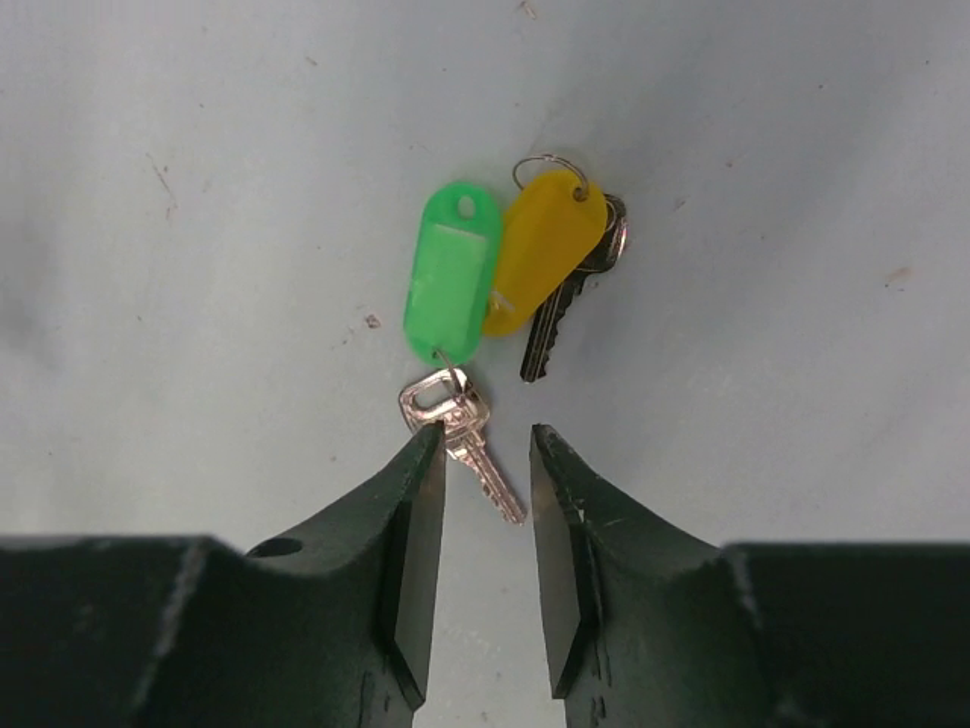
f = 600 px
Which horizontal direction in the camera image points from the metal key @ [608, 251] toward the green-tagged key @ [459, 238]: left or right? left
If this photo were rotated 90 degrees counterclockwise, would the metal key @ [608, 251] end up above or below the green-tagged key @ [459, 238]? above
